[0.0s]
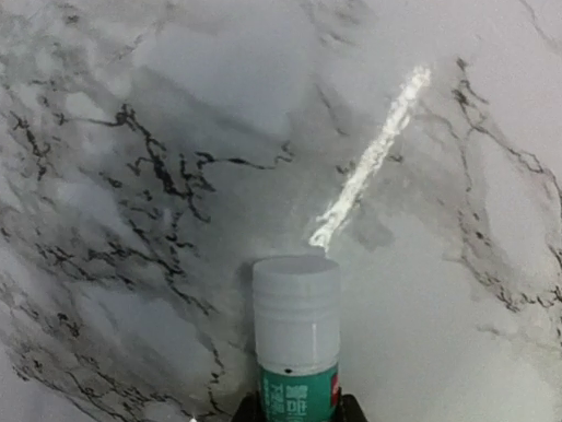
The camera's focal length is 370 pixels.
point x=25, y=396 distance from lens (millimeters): 91
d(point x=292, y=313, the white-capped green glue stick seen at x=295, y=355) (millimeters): 10
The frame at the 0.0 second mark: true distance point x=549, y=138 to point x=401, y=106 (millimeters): 52
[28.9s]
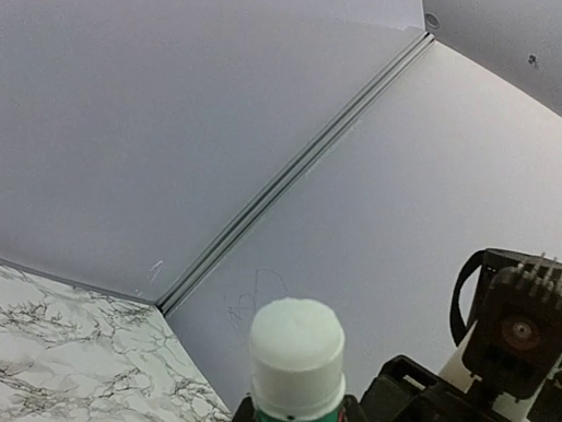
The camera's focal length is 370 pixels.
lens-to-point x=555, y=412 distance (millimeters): 178
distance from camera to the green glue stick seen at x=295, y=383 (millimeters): 58
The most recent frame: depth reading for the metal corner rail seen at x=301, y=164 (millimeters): 831
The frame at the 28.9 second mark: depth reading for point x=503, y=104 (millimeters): 707
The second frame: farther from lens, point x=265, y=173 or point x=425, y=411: point x=265, y=173
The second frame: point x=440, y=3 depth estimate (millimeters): 1895
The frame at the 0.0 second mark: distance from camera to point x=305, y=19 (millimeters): 88
